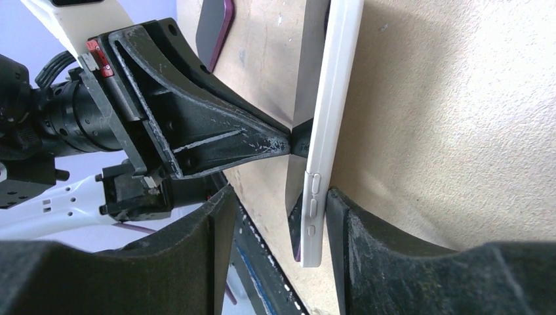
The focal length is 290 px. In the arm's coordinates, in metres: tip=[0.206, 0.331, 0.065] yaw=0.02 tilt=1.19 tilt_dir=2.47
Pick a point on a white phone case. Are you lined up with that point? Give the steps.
White phone case: at (340, 39)
Where the gripper would land if it went straight down: (358, 176)
Error right in the image ≈ 0.034 m, after correcting for the viewing angle (in raw pixels, the point is left of the landing spot)
Error up in the image ≈ 0.070 m
Image right, in the arm's axes = (cos(yaw), sin(yaw)) = (cos(0.02), sin(0.02)) = (1.000, 0.020)
Image up, in the arm's axes = (-sin(yaw), cos(yaw)) = (-0.020, 1.000)
Move = error right × image right + error up × image up = 0.034 × (1.000, 0.020) + 0.070 × (-0.020, 1.000) = (0.033, 0.071) m
New position = tip + move = (0.206, 0.331) + (0.033, 0.071) = (0.239, 0.402) m
Length of the move = √(0.033² + 0.071²) = 0.078 m
Lined up (within 0.02 m)? 0.078 ≥ 0.02, so no
